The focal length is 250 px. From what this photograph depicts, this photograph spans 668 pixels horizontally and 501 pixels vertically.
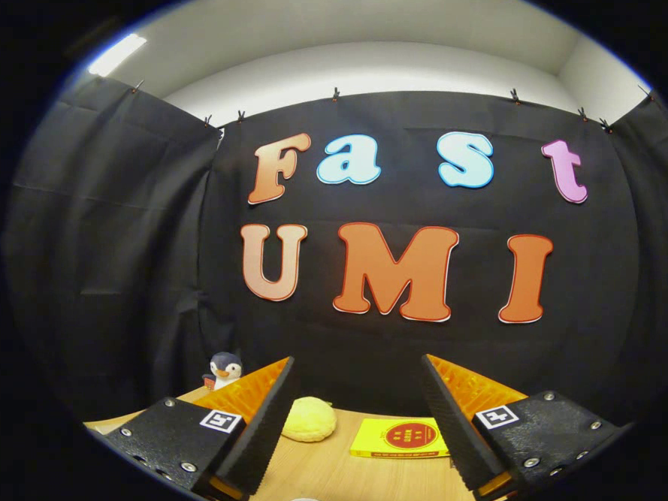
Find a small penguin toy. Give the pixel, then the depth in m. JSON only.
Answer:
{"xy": [225, 369], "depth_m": 0.574}

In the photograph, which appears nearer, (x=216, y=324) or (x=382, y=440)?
(x=382, y=440)

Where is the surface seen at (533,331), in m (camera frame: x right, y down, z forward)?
(0.595, 0.278, 0.522)

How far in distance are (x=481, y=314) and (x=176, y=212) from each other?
130.3 cm

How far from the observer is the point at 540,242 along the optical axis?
1.818ft

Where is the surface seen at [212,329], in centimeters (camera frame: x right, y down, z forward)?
(-55.7, 39.7, 96.4)

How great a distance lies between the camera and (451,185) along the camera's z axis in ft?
2.244

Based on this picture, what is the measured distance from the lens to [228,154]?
43.38 inches

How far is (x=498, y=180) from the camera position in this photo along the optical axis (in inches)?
24.72

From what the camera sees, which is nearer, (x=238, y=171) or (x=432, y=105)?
(x=432, y=105)

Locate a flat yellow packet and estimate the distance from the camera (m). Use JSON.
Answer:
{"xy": [400, 438], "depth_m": 0.412}

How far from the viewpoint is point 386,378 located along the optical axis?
0.665 m

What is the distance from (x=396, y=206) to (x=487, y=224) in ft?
0.951

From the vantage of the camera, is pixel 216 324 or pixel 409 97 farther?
pixel 216 324

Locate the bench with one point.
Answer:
[334,471]

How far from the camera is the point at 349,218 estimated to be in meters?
0.793

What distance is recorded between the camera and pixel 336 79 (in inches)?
39.11

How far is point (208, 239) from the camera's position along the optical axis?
3.448 feet

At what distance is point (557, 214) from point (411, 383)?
2.569ft

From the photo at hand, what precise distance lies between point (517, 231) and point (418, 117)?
1.930ft
